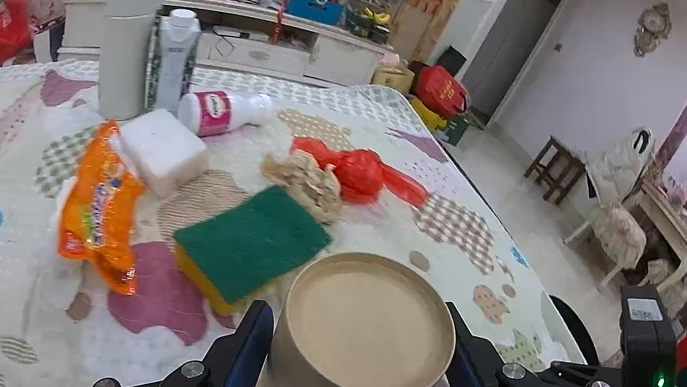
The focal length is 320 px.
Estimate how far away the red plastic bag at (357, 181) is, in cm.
32.0
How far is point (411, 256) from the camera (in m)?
0.310
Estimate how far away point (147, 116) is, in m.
0.245
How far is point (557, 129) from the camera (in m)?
2.556
